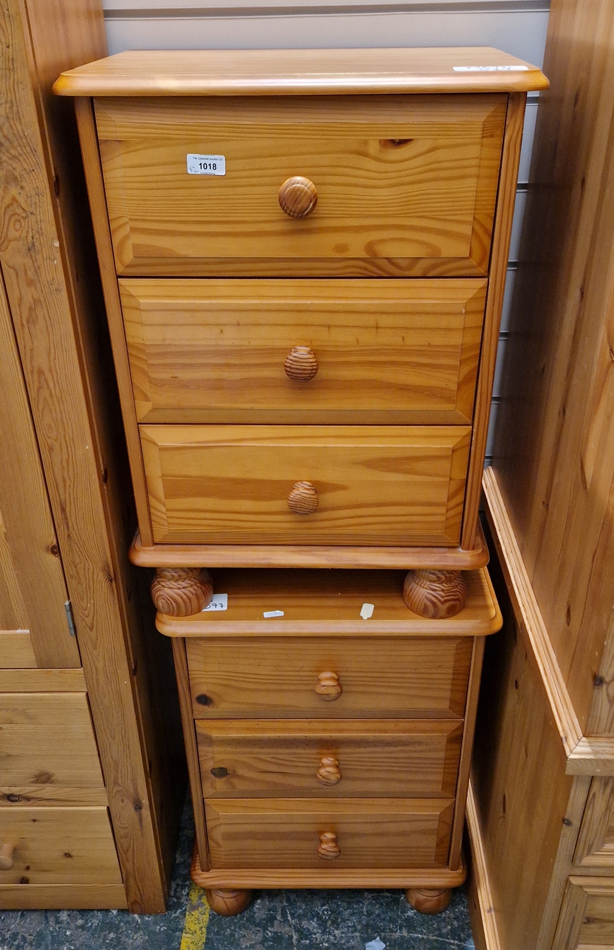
What does the top drawer seen at (333, 142) measure lengthwise?
1) 15 in
2) 27 in
Answer:
1)
Estimate the turned wooden bun foot seen at (434, 593)'s real width, not how big it looks in the image.
1) 5 in
2) 2 in
3) 3 in
Answer:
3)
wondering how long the small white tag seen at (489, 68) is
1) 3 in
2) 1 in
Answer:
1)
